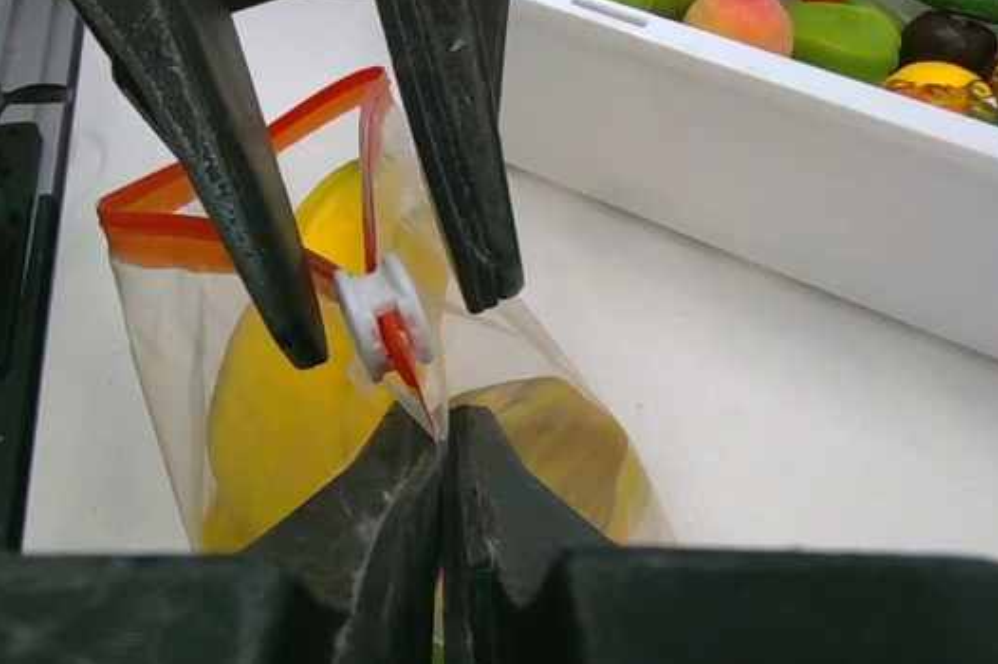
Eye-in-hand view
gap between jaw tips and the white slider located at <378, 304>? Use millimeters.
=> Estimated at 30 mm.
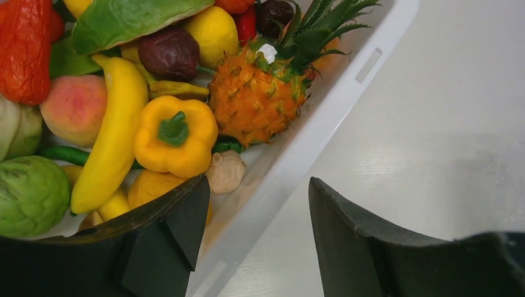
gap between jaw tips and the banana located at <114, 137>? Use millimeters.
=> Estimated at 159 mm.
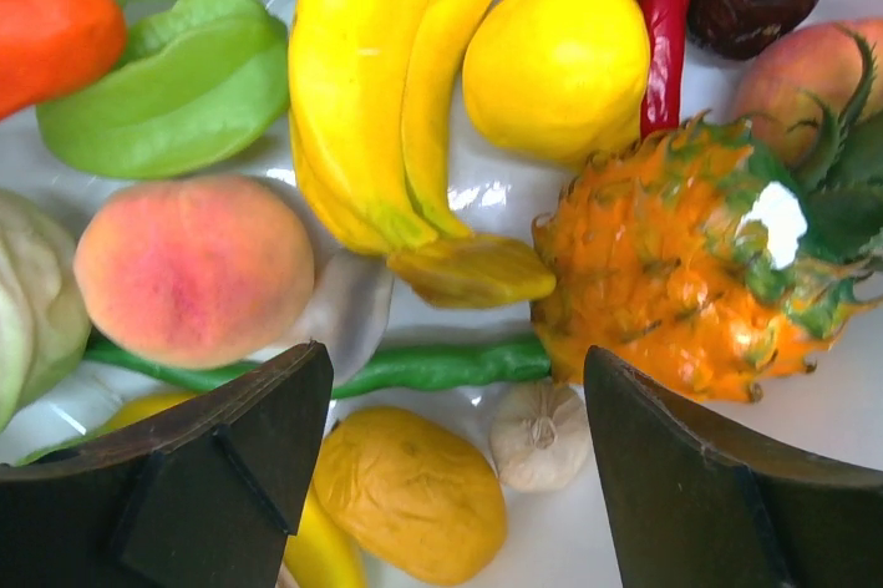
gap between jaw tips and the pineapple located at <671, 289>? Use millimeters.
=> Estimated at 67 mm.
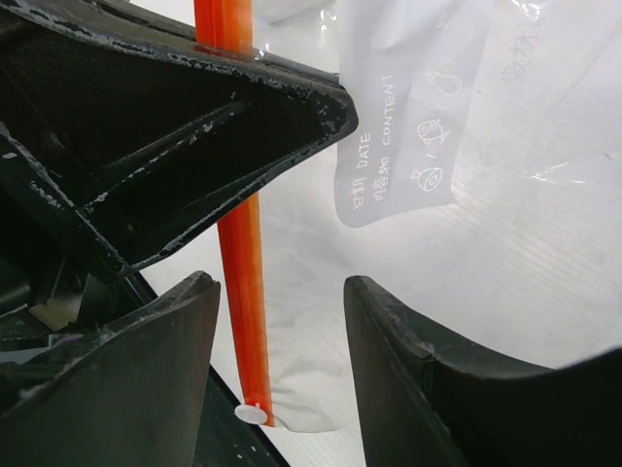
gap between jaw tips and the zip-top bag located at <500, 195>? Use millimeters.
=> Estimated at 203 mm.
